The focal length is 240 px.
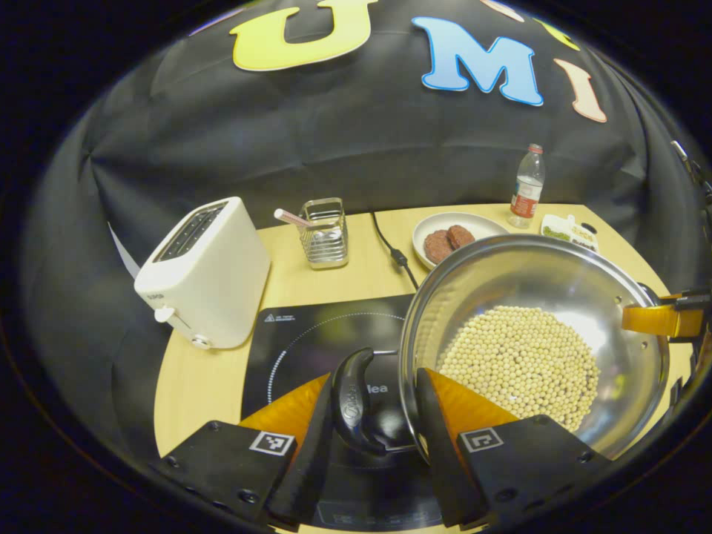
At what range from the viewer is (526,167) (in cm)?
36.4

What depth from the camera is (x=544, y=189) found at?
49.4 centimetres

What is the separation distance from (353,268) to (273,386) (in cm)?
27.7

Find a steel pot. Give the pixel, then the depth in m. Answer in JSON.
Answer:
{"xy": [529, 297], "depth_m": 0.215}

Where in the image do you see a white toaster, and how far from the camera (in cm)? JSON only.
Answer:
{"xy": [202, 274], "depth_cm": 25.8}

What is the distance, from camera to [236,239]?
1.146 ft

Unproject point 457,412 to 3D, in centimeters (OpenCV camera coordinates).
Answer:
(4.6, 7.7, 8.2)

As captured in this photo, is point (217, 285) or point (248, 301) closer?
point (217, 285)

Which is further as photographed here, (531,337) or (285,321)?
(285,321)

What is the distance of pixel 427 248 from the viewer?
42.5 centimetres

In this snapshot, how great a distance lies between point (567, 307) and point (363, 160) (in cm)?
49.7

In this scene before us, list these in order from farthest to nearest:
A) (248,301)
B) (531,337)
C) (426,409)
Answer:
(248,301) > (531,337) > (426,409)

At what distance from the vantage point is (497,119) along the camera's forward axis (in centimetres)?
38.6

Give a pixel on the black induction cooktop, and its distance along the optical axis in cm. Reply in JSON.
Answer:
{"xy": [314, 334], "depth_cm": 28.7}

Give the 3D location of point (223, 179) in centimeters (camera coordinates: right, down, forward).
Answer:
(-33.2, -24.6, 48.3)

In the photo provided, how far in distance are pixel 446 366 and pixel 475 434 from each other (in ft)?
0.444

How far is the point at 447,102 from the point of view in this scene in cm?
37.5

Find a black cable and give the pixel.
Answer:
(394, 253)

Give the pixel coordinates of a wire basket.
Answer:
(322, 233)

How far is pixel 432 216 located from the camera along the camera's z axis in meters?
0.483

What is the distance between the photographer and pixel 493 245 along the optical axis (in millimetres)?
202

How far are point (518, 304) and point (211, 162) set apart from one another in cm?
67.4
